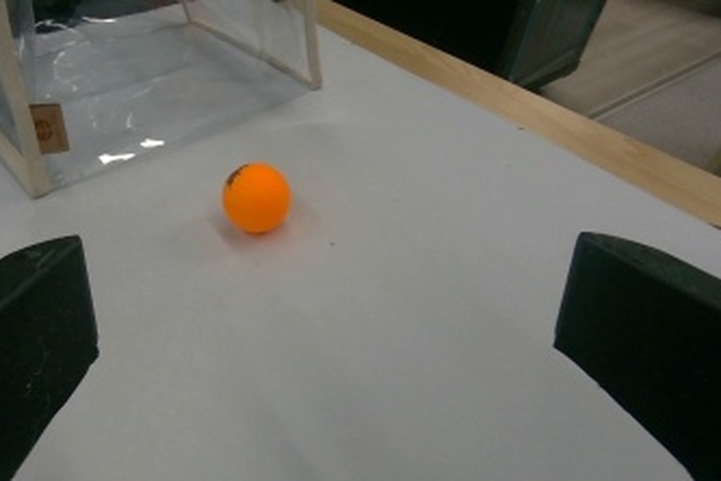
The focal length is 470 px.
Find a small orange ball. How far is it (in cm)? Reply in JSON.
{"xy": [256, 189], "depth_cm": 26.3}
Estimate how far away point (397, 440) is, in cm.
19.9
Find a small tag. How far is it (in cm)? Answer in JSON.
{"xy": [44, 113], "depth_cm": 28.3}
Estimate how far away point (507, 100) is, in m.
0.436
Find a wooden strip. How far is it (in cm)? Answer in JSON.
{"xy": [678, 183], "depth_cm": 34.9}
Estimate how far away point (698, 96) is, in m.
1.759
